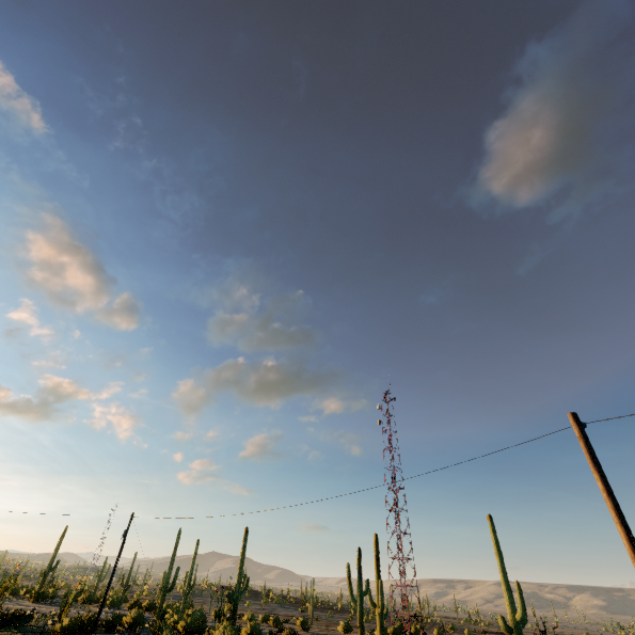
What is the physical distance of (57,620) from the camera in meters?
29.6

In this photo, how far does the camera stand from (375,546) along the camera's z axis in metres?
35.2

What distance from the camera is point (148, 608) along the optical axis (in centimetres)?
5665

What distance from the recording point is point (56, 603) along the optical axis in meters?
57.0

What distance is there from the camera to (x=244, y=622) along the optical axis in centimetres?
6620

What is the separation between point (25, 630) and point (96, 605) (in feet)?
184

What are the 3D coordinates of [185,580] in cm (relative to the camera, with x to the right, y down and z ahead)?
(-1818, 3632, 4533)

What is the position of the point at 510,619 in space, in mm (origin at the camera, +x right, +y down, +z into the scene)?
(13260, 21005, 23166)

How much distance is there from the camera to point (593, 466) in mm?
7792

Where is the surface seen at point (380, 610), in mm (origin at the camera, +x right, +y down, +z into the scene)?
(5863, 27862, 31406)

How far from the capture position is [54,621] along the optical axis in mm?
29414

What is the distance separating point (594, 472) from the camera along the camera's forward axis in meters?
7.74

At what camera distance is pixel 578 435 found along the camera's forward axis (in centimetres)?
827
